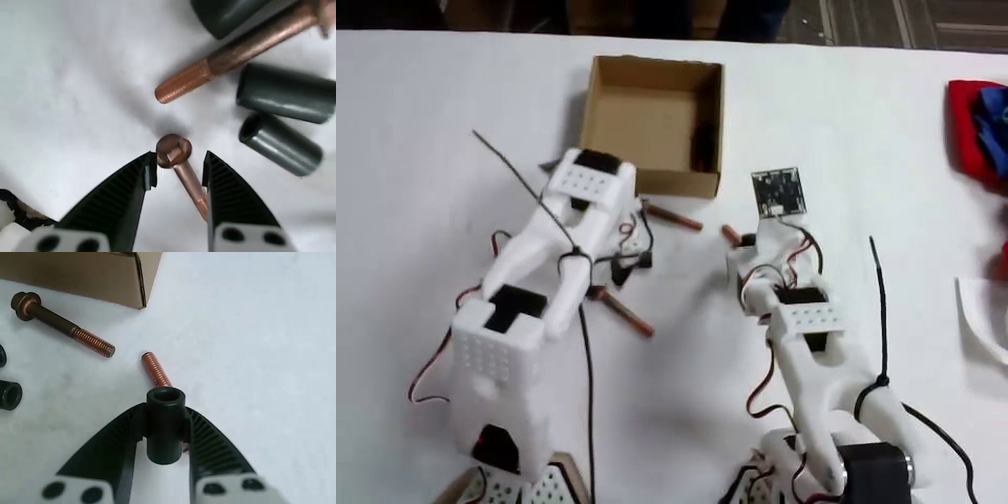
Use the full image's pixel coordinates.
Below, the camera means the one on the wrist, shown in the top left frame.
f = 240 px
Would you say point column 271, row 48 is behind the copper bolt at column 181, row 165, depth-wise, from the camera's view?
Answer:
No.
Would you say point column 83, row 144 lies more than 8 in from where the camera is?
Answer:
No.
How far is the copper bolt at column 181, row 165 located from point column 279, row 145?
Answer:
roughly 4.9 cm
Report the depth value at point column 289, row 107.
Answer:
Estimated at 9.1 cm.
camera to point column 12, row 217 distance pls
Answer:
Roughly 22.1 cm from the viewpoint.
